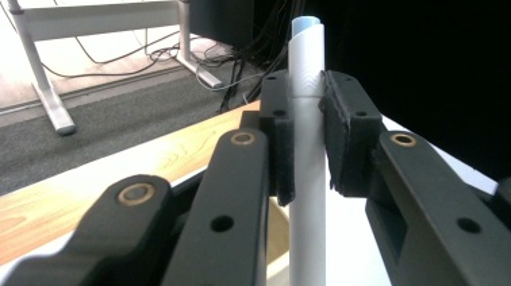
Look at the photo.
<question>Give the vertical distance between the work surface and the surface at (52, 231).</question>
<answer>0.000 m</answer>
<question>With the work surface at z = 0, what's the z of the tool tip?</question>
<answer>0.219 m</answer>
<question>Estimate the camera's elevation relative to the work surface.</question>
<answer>0.274 m</answer>
